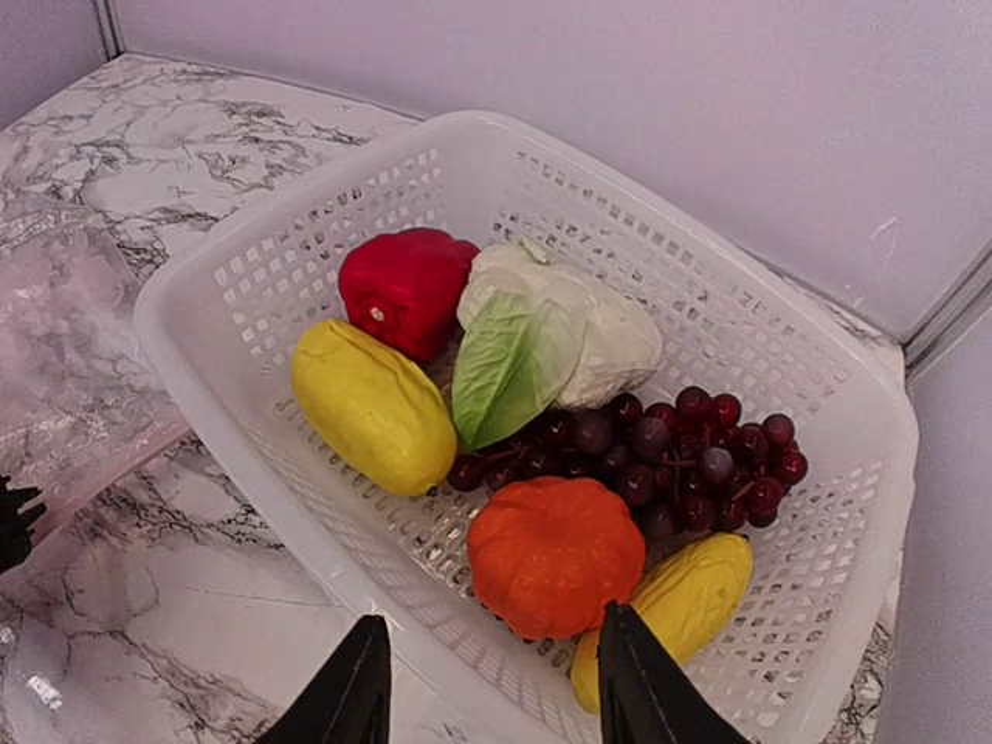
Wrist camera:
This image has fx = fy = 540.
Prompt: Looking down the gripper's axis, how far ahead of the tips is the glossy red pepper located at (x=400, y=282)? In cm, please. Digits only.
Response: 20.9

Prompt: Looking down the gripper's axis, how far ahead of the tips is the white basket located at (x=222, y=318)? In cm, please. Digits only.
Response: 18.3

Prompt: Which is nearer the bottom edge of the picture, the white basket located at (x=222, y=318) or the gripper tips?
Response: the gripper tips

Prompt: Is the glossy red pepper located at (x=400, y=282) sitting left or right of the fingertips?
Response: left

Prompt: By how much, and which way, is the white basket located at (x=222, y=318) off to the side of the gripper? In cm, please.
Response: left: 13.7

